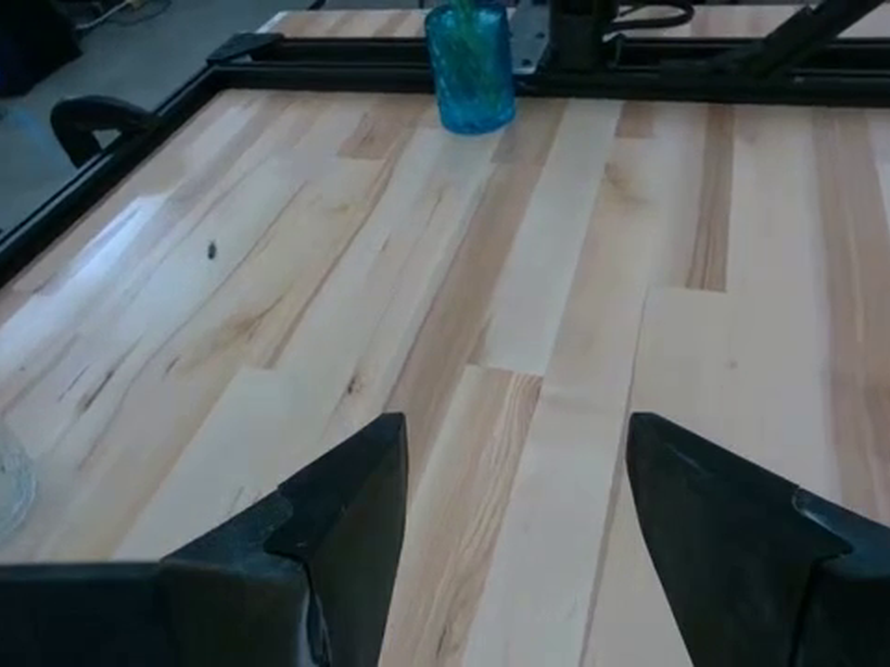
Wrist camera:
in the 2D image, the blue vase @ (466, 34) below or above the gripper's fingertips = Above.
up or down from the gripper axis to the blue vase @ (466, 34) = Up.
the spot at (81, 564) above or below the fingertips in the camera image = Below.
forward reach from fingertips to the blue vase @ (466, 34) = 400 mm.
